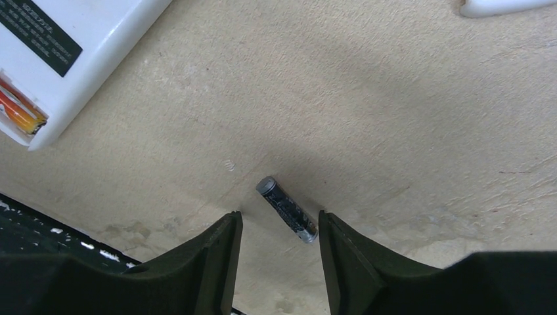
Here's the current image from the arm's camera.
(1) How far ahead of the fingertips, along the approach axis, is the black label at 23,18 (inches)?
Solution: Around 1.2 in forward.
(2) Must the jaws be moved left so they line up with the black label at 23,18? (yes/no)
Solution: yes
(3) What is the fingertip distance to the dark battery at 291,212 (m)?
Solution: The fingertips are 0.006 m from the dark battery at 291,212.
